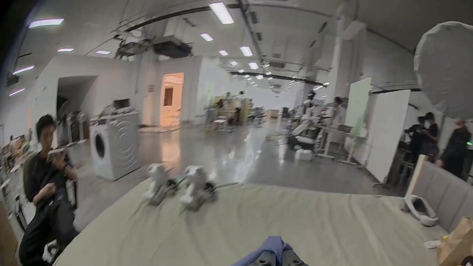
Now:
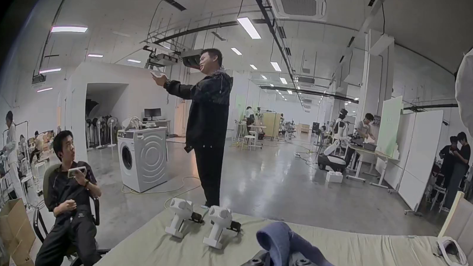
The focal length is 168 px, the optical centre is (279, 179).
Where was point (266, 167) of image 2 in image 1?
[236, 149]
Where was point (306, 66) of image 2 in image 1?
[277, 51]
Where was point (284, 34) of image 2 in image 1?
[256, 19]
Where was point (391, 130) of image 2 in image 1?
[359, 110]
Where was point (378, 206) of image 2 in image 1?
[348, 180]
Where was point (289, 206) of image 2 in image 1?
[261, 182]
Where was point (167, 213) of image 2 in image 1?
[143, 184]
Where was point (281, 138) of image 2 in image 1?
[251, 123]
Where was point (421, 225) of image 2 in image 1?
[391, 197]
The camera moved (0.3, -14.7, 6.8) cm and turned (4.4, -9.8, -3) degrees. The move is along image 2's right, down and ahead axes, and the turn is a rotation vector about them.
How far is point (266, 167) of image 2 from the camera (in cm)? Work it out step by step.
Same point in image 1: (236, 149)
Lens distortion: small
With the camera's turn undone = (236, 149) rotated by (-4.4, 9.8, 3) degrees = (267, 161)
Parallax in y = 161 - 167 = -6 px, too small to triangulate
Depth ~ 371.7 cm
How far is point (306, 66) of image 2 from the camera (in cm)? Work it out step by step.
Same point in image 1: (277, 51)
Lens distortion: too large to triangulate
Depth ~ 639.0 cm
